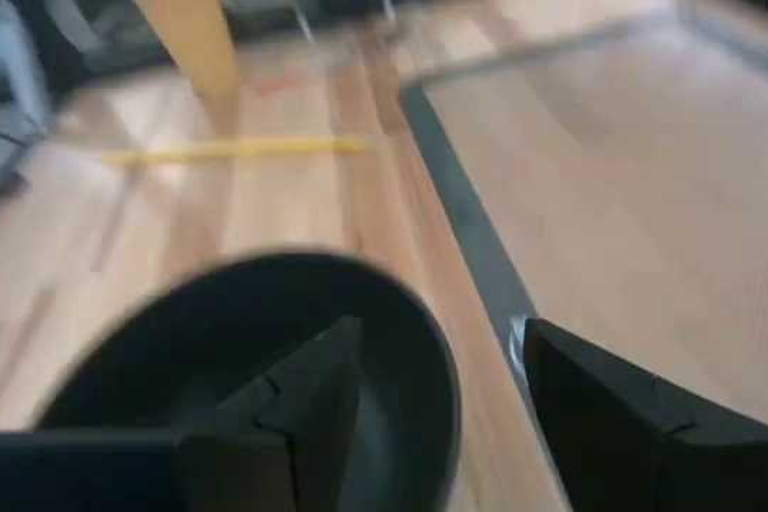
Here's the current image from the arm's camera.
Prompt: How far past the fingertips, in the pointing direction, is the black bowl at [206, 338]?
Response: 97 mm

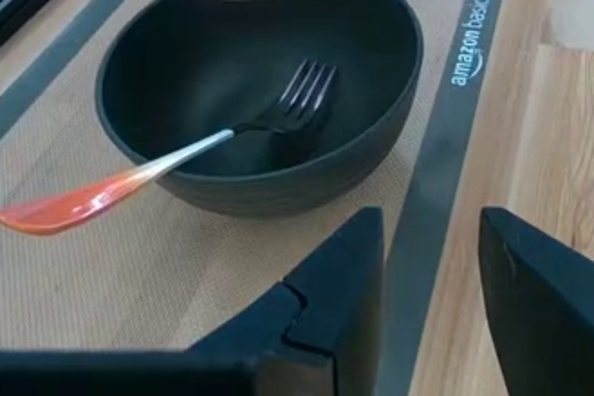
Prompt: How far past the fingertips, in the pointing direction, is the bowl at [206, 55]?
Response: 221 mm

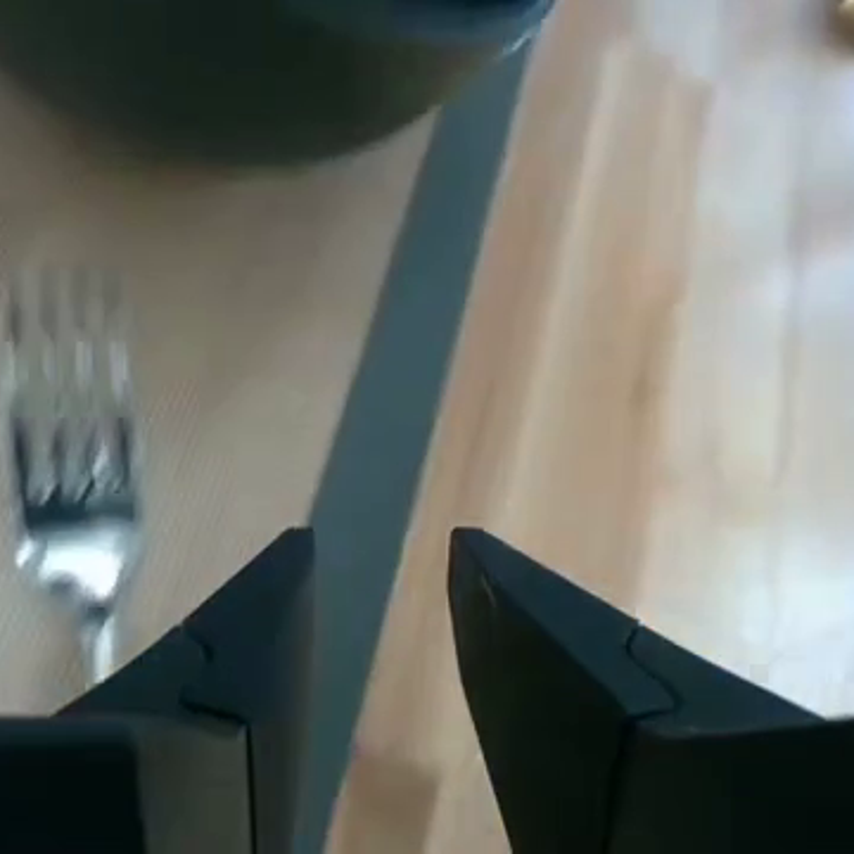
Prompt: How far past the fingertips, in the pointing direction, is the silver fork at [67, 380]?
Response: 67 mm

